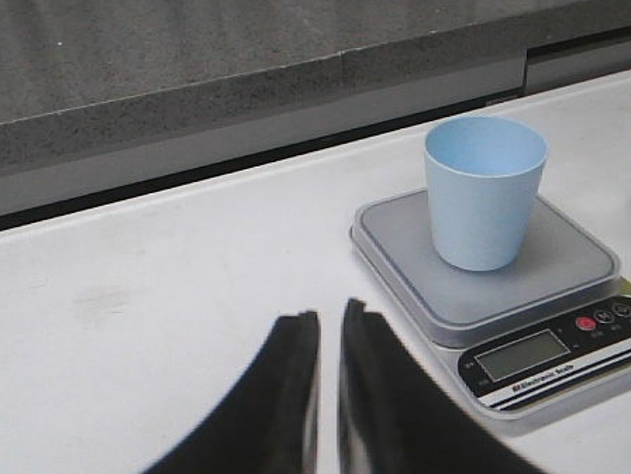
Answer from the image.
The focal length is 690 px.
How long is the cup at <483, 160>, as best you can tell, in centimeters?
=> Roughly 10.0 centimeters.
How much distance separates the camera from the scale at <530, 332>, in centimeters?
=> The depth is 42.9 centimeters.
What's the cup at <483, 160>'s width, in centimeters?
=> Approximately 6.6 centimeters.
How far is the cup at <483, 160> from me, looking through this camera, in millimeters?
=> 460 millimeters or so.
